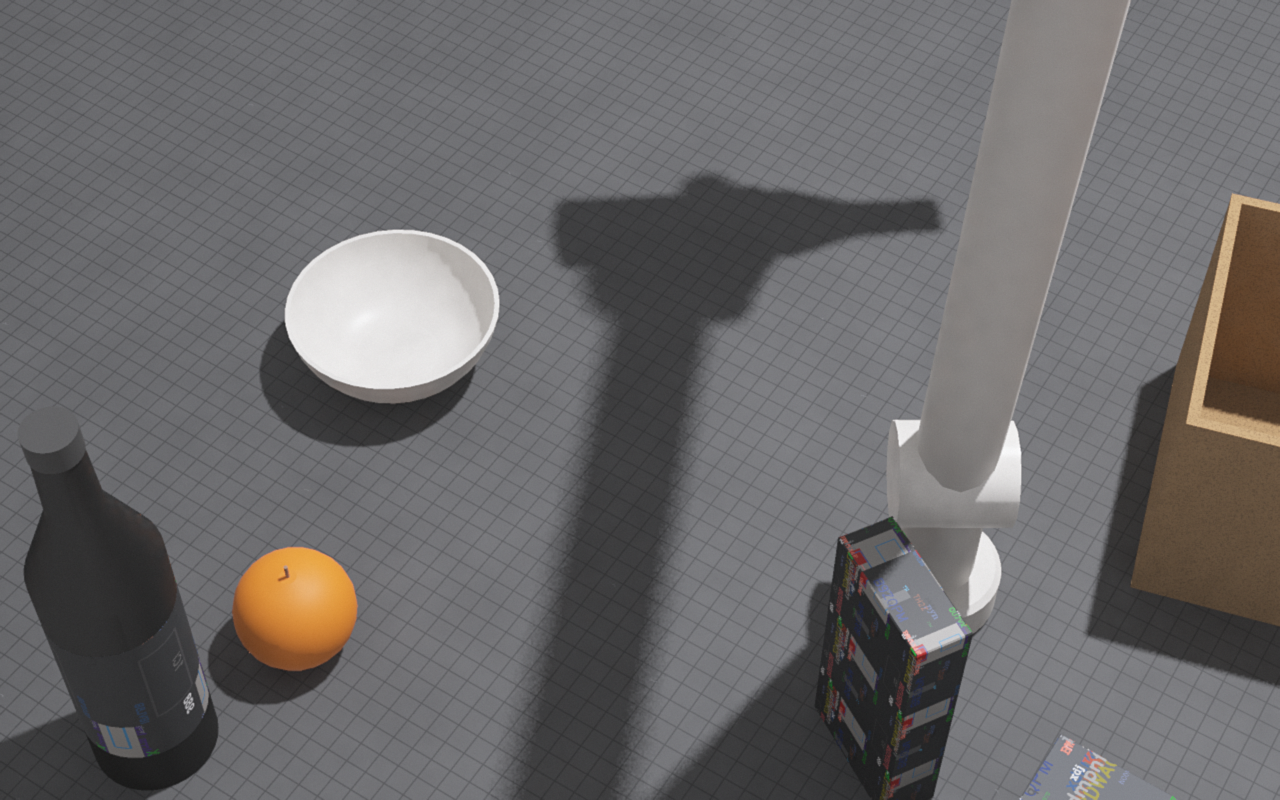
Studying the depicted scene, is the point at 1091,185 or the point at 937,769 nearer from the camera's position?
the point at 937,769

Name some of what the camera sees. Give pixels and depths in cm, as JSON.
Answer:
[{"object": "box", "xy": [890, 663], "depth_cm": 110.8}]

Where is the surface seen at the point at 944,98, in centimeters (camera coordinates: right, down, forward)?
(24.2, -24.0, 161.2)

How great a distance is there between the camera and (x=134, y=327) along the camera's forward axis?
57.22 inches

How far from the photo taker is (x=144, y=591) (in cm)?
108.4

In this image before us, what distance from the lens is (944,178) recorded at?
5.100ft

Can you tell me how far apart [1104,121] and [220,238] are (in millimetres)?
691

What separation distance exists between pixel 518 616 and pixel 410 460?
0.148 metres

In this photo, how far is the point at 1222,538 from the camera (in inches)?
49.25

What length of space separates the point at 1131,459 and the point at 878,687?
0.339 meters

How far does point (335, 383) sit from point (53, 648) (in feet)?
1.011

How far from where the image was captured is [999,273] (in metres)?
1.014

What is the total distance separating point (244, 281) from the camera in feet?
4.864

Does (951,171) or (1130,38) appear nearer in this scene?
(951,171)

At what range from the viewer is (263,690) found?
1263mm

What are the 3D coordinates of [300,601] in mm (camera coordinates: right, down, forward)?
(-205, 122, 1225)

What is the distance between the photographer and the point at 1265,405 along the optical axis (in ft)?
4.624

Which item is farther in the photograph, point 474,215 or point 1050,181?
point 474,215
